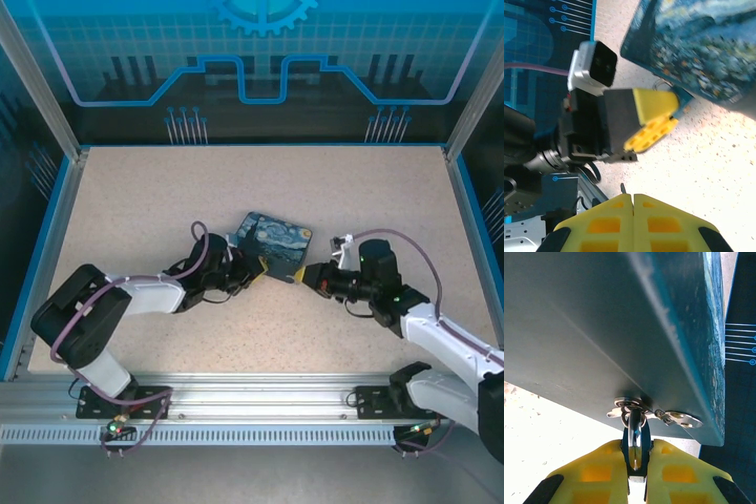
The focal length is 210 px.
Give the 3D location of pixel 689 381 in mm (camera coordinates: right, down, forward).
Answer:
(18, 1, 60)

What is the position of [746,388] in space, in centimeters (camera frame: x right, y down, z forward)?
(35.5, 3.1, 60.9)

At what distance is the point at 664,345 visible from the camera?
4.7 cm

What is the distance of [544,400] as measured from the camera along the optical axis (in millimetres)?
129

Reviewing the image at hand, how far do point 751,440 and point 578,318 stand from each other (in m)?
0.692

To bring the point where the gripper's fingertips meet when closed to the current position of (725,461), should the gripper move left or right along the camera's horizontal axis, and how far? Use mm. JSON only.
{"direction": "right", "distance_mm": 294}

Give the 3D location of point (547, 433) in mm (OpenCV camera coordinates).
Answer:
(-54, 37, 136)

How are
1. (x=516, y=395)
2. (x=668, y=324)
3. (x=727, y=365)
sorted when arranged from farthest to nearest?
1. (x=727, y=365)
2. (x=516, y=395)
3. (x=668, y=324)

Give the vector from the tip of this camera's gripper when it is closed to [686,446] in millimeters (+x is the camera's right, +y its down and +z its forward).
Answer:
(127, 122, 369)

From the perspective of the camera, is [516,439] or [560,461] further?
[560,461]

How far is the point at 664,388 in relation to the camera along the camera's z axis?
0.221 ft

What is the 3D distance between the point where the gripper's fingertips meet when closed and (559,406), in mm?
71

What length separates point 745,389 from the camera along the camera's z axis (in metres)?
0.611

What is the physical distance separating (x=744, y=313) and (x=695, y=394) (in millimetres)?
686

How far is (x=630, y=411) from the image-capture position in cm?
8.3

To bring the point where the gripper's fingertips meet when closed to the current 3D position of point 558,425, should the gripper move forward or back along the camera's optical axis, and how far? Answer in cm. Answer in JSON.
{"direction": "forward", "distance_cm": 4.8}

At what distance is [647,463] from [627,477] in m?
0.012

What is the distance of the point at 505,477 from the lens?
0.383ft

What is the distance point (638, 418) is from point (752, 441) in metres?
0.649

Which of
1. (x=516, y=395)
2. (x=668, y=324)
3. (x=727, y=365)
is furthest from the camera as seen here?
(x=727, y=365)

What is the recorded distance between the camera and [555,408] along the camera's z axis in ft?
0.451

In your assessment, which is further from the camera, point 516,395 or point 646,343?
point 516,395

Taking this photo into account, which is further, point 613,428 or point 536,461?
point 613,428

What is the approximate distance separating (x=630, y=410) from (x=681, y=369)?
3.5 centimetres

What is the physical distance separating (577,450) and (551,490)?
112mm

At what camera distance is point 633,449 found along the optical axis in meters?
0.073

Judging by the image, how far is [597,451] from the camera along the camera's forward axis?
8.0 centimetres
